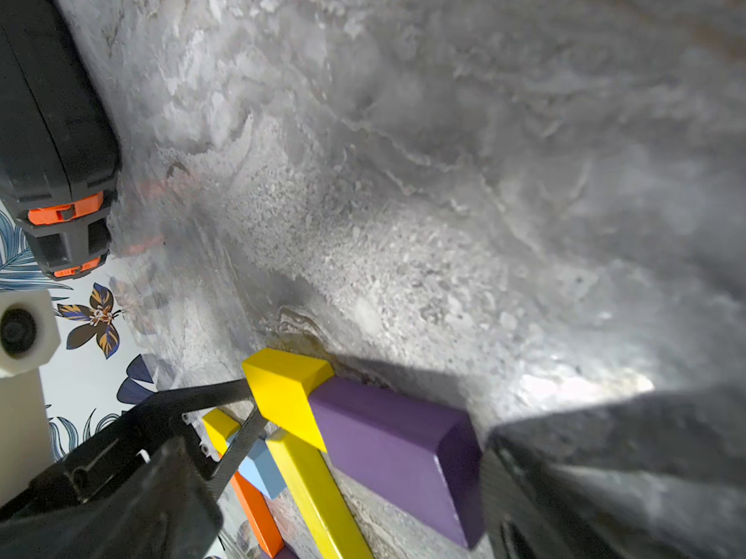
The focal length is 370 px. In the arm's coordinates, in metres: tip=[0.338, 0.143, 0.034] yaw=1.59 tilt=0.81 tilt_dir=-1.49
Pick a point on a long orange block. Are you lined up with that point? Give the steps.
Long orange block: at (264, 527)
Spot straight below the gripper: (391, 414)
Offset right in the picture ≈ -0.126 m
Offset up in the picture ≈ -0.260 m
Picture right, in the arm's axes = (cos(yaw), sin(yaw)) = (cos(1.59), sin(1.59)) = (-0.019, 1.000)
Picture up, in the arm's axes = (-sin(yaw), cos(yaw)) = (-1.000, -0.019)
Move = offset right * picture right + offset up * picture up = -0.126 * (-0.019, 1.000) + (-0.260) * (-1.000, -0.019) = (0.262, -0.121) m
New position = tip + move = (0.338, 0.143) + (0.262, -0.121) = (0.600, 0.022) m
Distance to move = sqrt(0.262^2 + (-0.121)^2) = 0.289 m
Lined up (within 0.02 m)? 0.289 >= 0.02, so no
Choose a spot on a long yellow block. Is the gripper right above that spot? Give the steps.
Long yellow block: at (220, 426)
Spot straight below the gripper: (391, 414)
Offset right in the picture ≈ -0.171 m
Offset up in the picture ≈ -0.177 m
Picture right, in the arm's axes = (cos(yaw), sin(yaw)) = (cos(1.59), sin(1.59)) = (-0.019, 1.000)
Picture up, in the arm's axes = (-sin(yaw), cos(yaw)) = (-1.000, -0.019)
Move = offset right * picture right + offset up * picture up = -0.171 * (-0.019, 1.000) + (-0.177) * (-1.000, -0.019) = (0.180, -0.168) m
New position = tip + move = (0.338, 0.143) + (0.180, -0.168) = (0.518, -0.025) m
Distance to move = sqrt(0.180^2 + (-0.168)^2) = 0.246 m
Lined up (within 0.02 m)? 0.246 >= 0.02, so no
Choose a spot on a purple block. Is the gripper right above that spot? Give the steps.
Purple block: at (401, 442)
Spot straight below the gripper: (391, 414)
Offset right in the picture ≈ 0.006 m
Offset up in the picture ≈ -0.001 m
Picture right, in the arm's axes = (cos(yaw), sin(yaw)) = (cos(1.59), sin(1.59)) = (-0.019, 1.000)
Picture up, in the arm's axes = (-sin(yaw), cos(yaw)) = (-1.000, -0.019)
Move = offset right * picture right + offset up * picture up = 0.006 * (-0.019, 1.000) + (-0.001) * (-1.000, -0.019) = (0.001, 0.006) m
New position = tip + move = (0.338, 0.143) + (0.001, 0.006) = (0.339, 0.149) m
Distance to move = sqrt(0.001^2 + 0.006^2) = 0.006 m
Lined up (within 0.02 m)? 0.006 < 0.02, so yes
